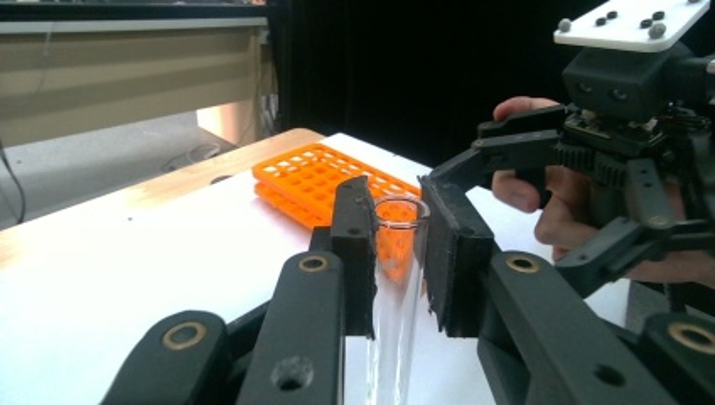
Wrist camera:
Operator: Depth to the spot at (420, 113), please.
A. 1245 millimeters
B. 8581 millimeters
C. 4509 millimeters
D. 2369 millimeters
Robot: A
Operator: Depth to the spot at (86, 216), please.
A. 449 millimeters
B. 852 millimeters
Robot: A
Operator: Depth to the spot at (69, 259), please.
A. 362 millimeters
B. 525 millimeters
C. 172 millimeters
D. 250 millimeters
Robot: A
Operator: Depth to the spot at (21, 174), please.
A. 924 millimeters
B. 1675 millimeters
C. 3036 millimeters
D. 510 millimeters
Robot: B
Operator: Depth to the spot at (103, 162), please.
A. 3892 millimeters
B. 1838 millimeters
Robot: B
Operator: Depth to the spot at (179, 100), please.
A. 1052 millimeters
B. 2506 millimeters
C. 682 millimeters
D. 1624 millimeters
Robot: D
